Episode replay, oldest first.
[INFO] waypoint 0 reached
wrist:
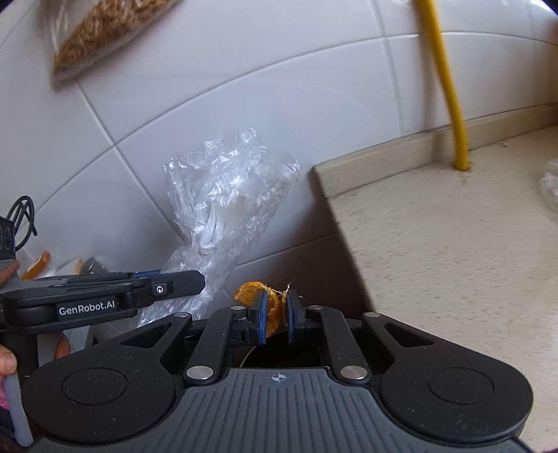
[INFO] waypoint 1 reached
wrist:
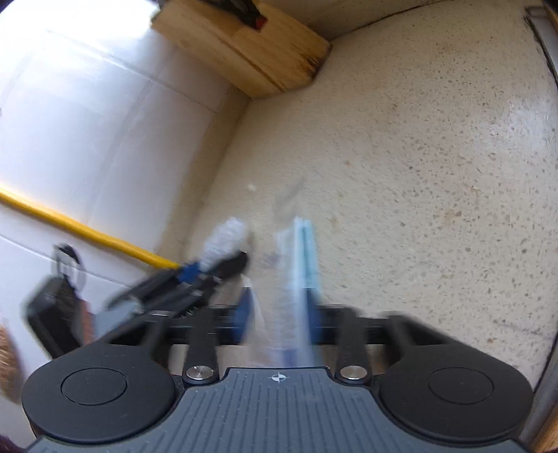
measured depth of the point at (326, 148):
208 mm
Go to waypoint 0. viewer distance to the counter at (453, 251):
211 mm
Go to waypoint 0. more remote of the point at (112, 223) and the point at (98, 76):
the point at (112, 223)
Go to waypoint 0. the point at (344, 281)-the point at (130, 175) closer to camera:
the point at (130, 175)
